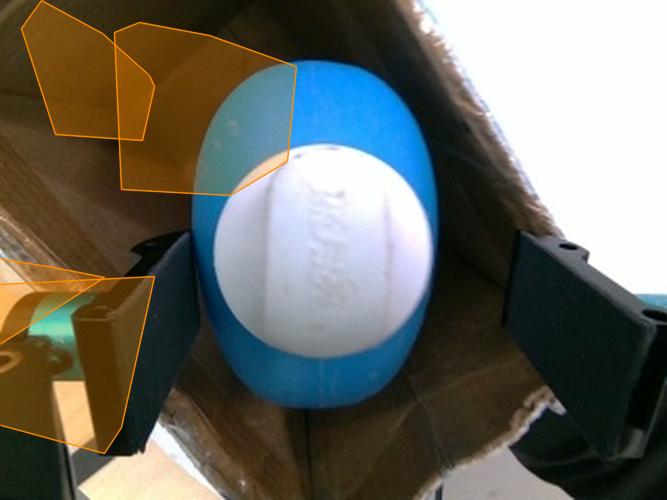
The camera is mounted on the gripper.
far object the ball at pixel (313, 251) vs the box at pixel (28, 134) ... box
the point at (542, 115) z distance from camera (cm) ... 26.0
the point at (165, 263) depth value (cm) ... 8.3
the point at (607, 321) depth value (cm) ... 7.4
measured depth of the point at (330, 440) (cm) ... 15.7
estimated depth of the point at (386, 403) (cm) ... 15.6
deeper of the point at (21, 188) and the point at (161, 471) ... point at (161, 471)
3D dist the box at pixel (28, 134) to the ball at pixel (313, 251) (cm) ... 9.9
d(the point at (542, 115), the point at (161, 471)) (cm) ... 32.7
